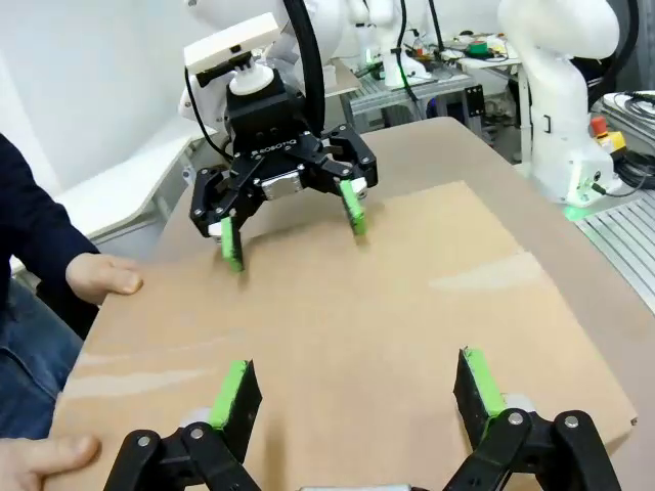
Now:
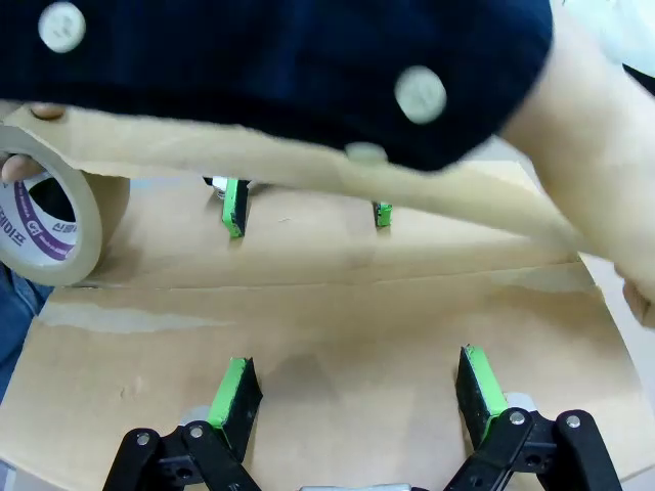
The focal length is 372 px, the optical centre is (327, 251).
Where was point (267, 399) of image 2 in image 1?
[258, 426]
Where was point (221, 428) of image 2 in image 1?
on the gripper
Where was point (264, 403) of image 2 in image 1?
[256, 430]
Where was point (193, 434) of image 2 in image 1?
on the gripper
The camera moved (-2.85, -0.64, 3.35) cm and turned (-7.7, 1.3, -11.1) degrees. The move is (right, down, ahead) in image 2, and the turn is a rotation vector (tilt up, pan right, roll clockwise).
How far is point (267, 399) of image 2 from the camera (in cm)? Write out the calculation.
Match in image 1: (258, 426)
Lens distortion: too large to triangulate
Depth by eye ≈ 15.2 cm
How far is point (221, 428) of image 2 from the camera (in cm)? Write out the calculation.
Match in image 1: it moves with the camera, so can't triangulate
Depth by eye ≈ 11.0 cm
